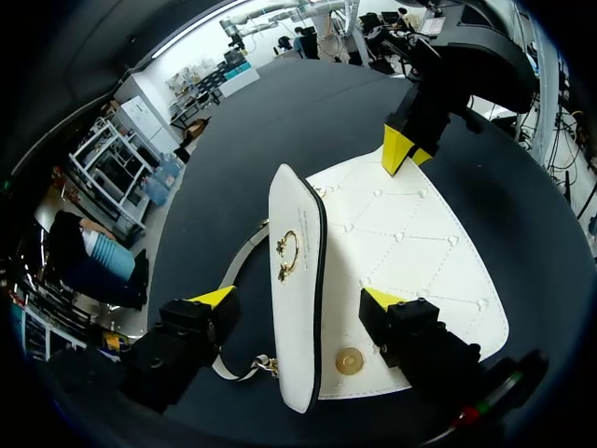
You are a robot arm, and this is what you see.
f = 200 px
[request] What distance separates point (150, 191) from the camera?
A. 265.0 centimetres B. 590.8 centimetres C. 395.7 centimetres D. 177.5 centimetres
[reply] A
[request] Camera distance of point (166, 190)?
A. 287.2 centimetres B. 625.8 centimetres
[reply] A
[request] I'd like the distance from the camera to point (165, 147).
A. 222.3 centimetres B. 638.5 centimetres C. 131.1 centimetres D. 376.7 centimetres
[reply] D
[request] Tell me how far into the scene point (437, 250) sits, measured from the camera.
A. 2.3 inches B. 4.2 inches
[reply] B
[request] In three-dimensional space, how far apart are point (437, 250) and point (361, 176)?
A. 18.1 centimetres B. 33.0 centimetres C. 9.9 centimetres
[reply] C
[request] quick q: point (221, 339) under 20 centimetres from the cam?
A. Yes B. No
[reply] A
